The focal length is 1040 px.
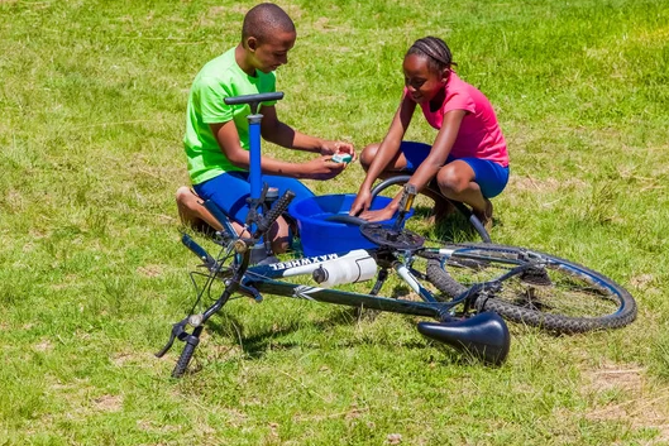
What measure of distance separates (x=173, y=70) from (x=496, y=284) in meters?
5.81

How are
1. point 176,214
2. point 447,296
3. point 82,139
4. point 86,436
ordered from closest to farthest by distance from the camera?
point 86,436, point 447,296, point 176,214, point 82,139

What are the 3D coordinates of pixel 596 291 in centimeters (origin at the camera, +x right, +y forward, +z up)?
(125, 496, -33)

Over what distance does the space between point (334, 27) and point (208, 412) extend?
298 inches

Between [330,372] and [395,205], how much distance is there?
1035 mm

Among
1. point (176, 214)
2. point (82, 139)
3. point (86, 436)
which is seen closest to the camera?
point (86, 436)

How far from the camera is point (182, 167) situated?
7.18 m

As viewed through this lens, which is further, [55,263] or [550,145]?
[550,145]

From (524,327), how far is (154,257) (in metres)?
2.07

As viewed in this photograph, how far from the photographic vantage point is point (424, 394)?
13.4 ft

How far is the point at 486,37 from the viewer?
10.2 meters

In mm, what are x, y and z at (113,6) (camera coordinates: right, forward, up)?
(-2458, 11524, 2402)

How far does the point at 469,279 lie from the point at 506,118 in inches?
149

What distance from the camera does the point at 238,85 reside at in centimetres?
524

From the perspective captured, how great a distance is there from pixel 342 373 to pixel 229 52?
2.01 m

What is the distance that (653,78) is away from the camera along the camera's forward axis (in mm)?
9014

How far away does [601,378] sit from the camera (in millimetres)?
4280

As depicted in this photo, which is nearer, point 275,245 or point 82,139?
point 275,245

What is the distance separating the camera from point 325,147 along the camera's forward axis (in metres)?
5.47

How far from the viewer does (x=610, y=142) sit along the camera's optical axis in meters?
7.82

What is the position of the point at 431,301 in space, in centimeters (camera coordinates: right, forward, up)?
(41, 439, -33)

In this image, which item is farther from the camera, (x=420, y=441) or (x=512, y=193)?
(x=512, y=193)

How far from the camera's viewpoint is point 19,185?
6622mm
